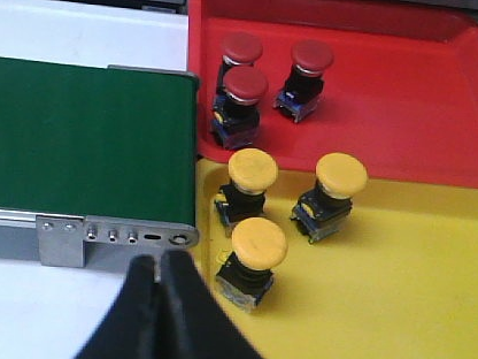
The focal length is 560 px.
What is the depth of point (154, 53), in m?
0.60
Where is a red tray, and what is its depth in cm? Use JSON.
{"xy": [419, 101], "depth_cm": 59.0}
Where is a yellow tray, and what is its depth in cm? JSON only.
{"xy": [394, 320], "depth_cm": 43.3}
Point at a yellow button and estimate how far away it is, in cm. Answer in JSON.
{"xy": [259, 239], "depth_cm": 38.2}
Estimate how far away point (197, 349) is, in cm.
7.7
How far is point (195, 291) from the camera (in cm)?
9.4
